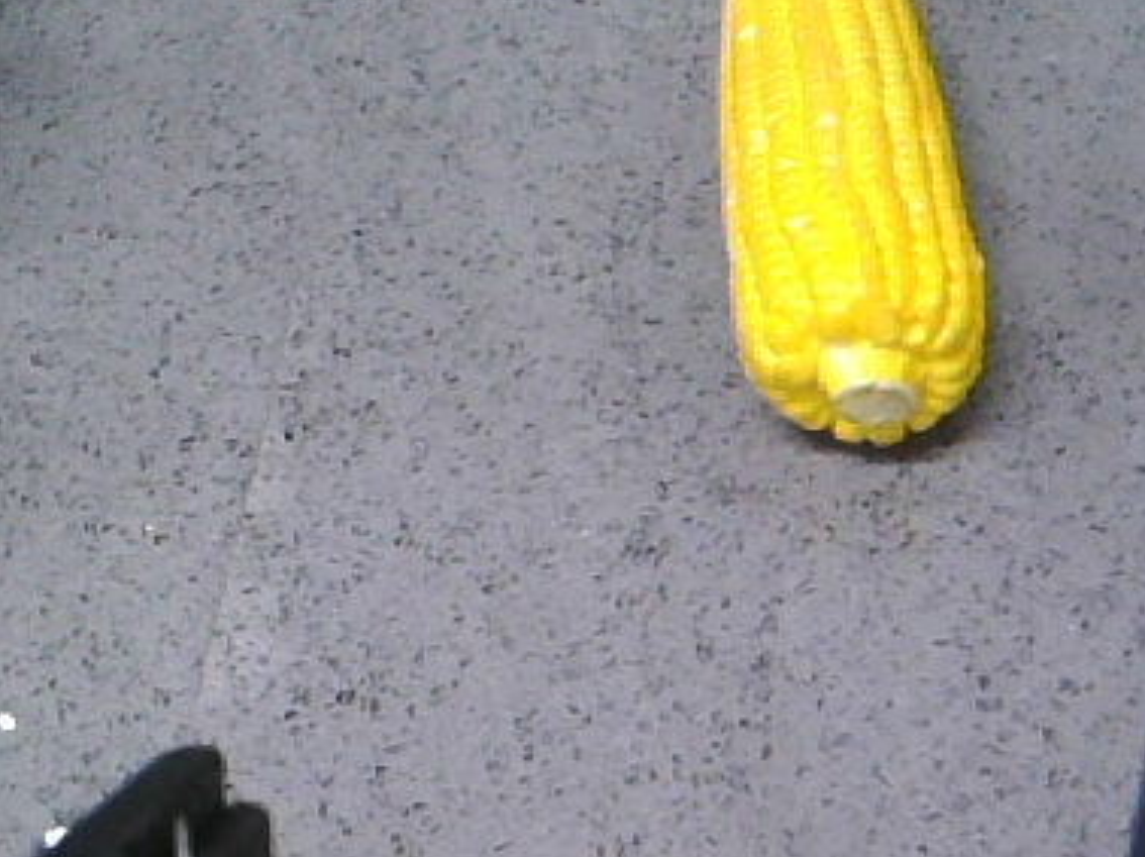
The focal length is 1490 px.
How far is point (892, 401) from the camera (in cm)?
28.8
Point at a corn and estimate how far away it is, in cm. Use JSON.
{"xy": [852, 152], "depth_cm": 30.2}
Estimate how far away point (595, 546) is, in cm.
30.5
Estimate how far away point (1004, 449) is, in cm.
31.3
